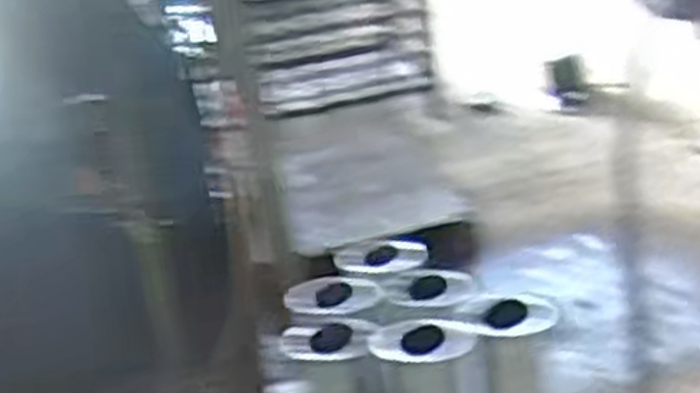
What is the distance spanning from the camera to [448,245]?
2709 mm

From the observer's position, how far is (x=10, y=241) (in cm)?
243.4

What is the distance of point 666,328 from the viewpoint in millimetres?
2403

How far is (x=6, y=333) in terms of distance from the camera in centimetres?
247.5

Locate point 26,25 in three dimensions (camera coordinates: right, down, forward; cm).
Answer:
(-67.5, -35.5, 225.5)

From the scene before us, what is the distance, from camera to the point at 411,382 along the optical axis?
2.086 ft

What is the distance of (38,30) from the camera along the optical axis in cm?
225.9

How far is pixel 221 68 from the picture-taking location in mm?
2378

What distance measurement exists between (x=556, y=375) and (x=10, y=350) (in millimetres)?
1290

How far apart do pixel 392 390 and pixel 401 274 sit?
0.107 m

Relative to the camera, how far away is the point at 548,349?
7.932ft

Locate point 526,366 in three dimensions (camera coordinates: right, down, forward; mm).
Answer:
(112, 108, 654)

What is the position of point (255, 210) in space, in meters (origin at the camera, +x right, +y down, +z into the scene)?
(-0.212, 0.034, 2.377)

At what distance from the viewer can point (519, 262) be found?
8.556 ft

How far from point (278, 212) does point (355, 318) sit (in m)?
1.740

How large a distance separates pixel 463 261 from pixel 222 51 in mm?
799
